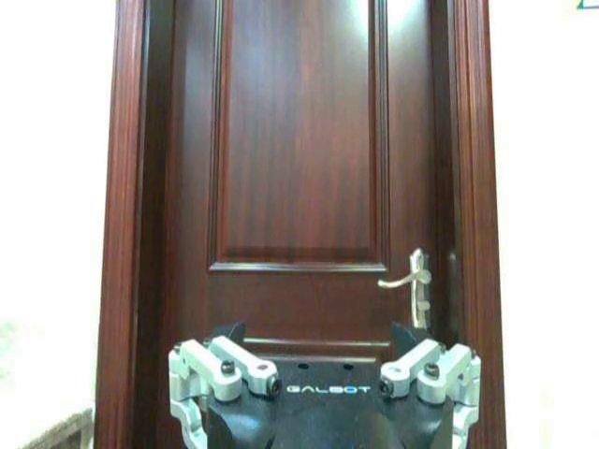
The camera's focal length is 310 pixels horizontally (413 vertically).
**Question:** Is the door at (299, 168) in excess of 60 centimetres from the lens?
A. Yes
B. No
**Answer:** A

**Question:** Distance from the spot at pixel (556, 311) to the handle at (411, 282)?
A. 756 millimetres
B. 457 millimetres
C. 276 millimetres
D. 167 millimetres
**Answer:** C

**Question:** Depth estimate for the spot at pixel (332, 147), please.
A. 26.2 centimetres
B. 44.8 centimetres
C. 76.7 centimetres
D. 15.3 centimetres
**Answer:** C

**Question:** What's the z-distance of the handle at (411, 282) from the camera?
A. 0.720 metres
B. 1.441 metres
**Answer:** A

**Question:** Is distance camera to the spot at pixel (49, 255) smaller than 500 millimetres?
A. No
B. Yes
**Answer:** A

